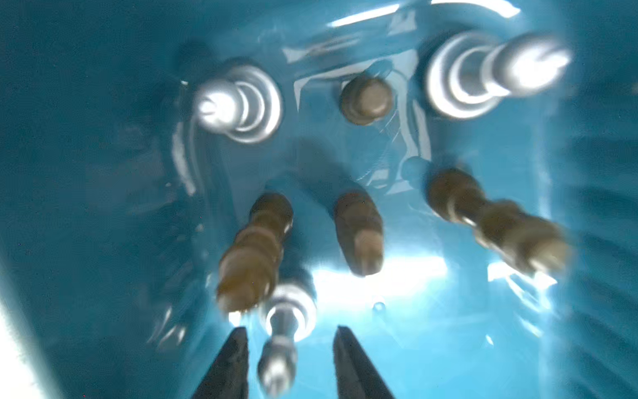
1. Range to the spot at 17,90, in inches? A rough figure will do. Number only.
2
2. Please estimate how far the spot at 273,282 lies from the spot at 155,396. [inches] A rough figure will do. Number only.
2
3. Estimate, in the real 3D scene, the distance from the spot at 387,175 to the spot at 288,253. [inches] A rough figure will do. Number only.
2
